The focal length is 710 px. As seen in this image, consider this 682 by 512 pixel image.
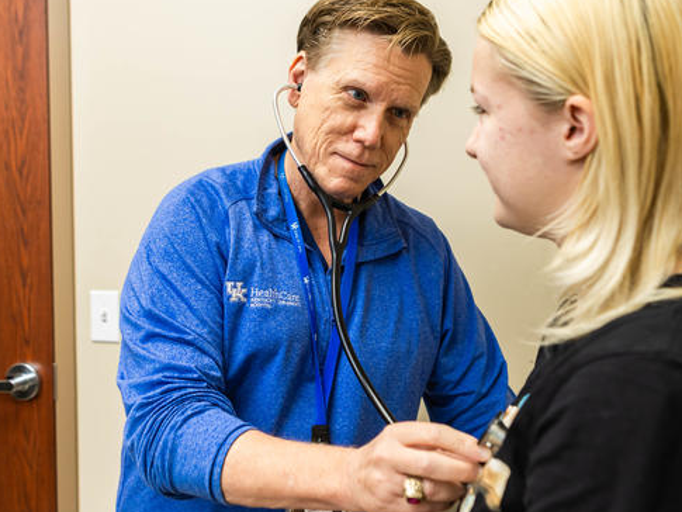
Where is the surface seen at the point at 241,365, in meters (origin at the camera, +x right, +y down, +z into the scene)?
(-0.15, 0.17, 1.10)

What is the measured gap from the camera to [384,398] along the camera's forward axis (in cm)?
120

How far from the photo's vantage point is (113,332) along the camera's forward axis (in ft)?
5.74

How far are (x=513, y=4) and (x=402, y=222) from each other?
646 millimetres

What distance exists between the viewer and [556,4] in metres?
0.66

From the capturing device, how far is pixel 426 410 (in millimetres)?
1504

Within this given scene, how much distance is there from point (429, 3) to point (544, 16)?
92 cm

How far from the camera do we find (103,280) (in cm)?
176

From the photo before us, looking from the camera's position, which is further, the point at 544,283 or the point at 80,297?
the point at 80,297

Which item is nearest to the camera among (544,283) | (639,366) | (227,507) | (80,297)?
(639,366)

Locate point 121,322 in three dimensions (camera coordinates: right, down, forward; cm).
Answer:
(-33, 10, 109)

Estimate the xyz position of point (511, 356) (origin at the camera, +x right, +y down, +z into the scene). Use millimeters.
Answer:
(376, 222, 1558)

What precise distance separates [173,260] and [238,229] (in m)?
0.12

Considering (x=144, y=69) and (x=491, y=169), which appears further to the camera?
(x=144, y=69)

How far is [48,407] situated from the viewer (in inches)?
69.4

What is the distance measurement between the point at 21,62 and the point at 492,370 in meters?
1.31

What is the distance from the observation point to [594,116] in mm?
646

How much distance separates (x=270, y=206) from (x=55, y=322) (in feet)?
2.81

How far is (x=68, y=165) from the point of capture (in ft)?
5.76

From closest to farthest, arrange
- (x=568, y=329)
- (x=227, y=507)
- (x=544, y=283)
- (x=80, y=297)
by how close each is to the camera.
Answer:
1. (x=568, y=329)
2. (x=227, y=507)
3. (x=544, y=283)
4. (x=80, y=297)

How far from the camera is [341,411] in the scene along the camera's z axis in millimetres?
1151

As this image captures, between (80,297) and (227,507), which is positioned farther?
(80,297)

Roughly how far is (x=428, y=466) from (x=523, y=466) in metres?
0.13
